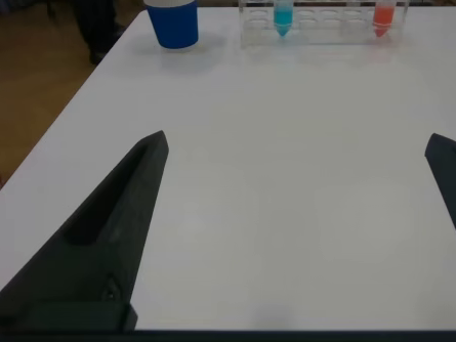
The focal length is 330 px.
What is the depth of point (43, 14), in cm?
251.1
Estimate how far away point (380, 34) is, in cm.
49.1
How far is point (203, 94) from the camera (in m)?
0.40
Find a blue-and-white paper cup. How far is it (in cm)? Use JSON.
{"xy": [177, 24], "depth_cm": 45.1}
